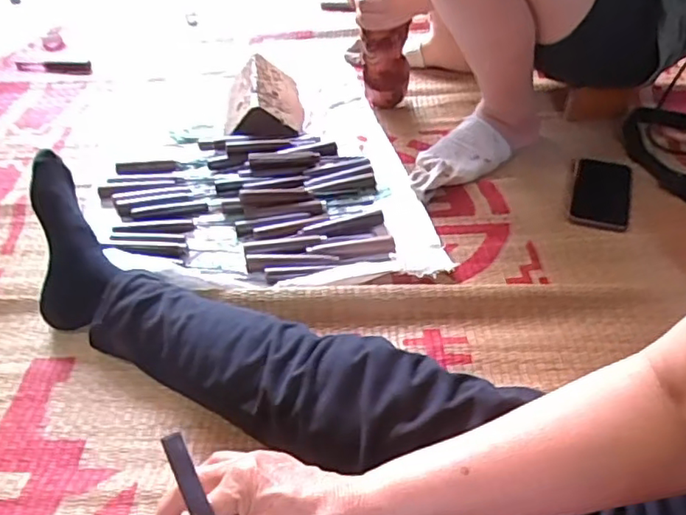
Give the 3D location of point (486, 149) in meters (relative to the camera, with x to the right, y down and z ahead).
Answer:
(0.215, -0.161, 0.884)

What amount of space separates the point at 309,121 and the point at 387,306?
446mm

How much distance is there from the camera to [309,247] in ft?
2.501

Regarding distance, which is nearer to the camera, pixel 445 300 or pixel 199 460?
pixel 199 460

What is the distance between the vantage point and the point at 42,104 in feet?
3.516

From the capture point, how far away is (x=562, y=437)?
0.352 meters

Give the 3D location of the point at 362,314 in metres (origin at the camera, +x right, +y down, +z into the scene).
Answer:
(0.022, 0.067, 0.685)

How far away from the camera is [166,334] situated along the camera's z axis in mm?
593

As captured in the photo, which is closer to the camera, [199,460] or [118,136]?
[199,460]

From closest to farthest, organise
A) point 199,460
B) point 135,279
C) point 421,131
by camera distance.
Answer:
1. point 199,460
2. point 135,279
3. point 421,131

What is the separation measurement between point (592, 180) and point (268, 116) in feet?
1.665

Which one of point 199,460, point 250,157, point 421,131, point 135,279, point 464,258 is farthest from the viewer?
point 421,131

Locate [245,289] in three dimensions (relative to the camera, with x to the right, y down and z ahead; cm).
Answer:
(-11.6, 3.8, 69.4)

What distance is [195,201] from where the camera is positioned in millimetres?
848

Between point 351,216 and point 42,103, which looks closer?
point 351,216

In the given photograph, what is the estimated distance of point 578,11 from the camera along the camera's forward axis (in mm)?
714

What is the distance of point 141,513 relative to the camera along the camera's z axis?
52.2cm

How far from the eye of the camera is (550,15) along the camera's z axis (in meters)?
0.706

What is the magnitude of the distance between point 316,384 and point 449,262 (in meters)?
0.296

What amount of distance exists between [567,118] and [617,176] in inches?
6.43

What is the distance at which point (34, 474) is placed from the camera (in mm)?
554

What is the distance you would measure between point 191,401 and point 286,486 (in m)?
0.270

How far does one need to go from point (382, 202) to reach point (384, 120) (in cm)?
23.9
